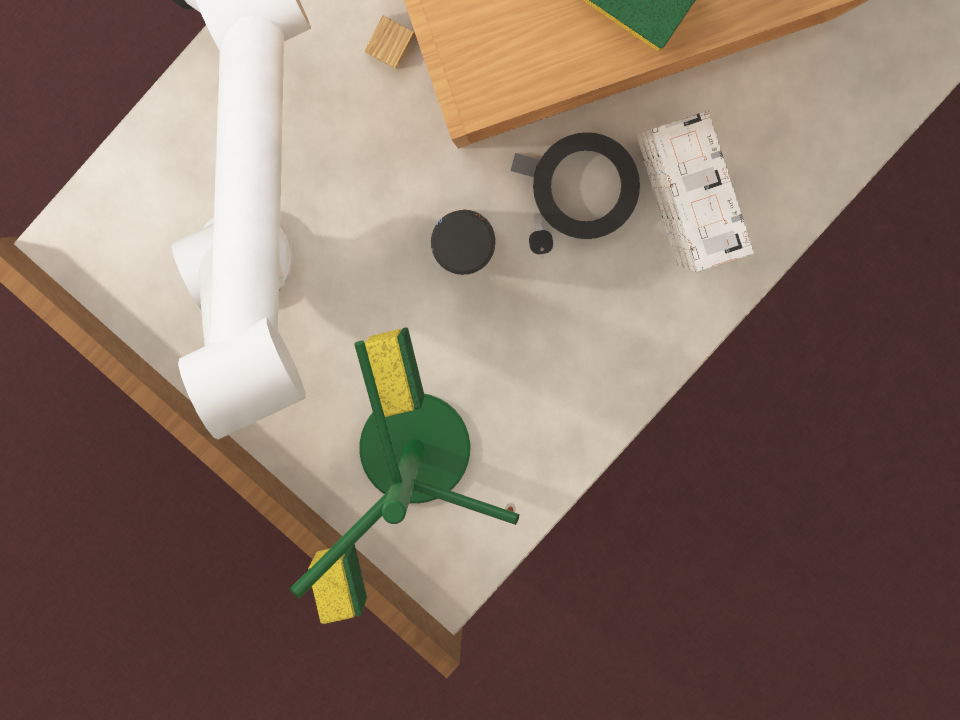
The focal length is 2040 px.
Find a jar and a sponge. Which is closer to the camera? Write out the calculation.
Jar: pixel (463, 242), depth ≈ 207.1 cm
Sponge: pixel (395, 371), depth ≈ 186.5 cm
Depths: 186.5 < 207.1
Closer: sponge
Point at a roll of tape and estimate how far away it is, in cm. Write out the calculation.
Location: (624, 172)
Opposite edges: (549, 223), (624, 148)
Apparent size = √((624 − 549)² + (223 − 148)²) = 106 px
Physical size ≈ 11.3 cm
Depth = focal length × physical size / apparent size = 2040 × 11.3 / 106 = 217.5 cm
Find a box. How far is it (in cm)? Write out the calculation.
Location: (695, 193)
Opposite edges: (671, 122), (717, 264)
Apparent size = √((717 − 671)² + (264 − 122)²) = 149 px
Physical size ≈ 14.6 cm
Depth = focal length × physical size / apparent size = 2040 × 14.6 / 149 = 199.9 cm
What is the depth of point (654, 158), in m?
2.047
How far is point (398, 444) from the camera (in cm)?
220.6
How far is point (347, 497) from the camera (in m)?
2.225
